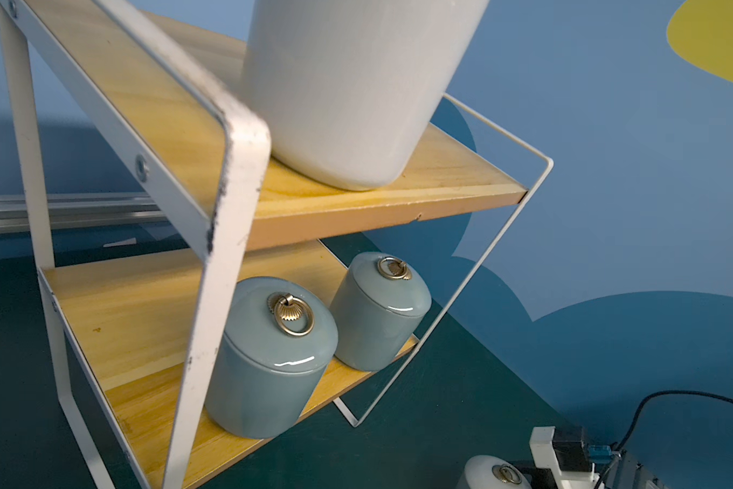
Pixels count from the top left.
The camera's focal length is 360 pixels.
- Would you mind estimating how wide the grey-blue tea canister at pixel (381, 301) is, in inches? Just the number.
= 2.7
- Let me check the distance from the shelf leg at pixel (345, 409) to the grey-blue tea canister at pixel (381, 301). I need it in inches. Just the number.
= 9.9
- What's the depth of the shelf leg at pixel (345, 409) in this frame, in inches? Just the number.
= 19.1
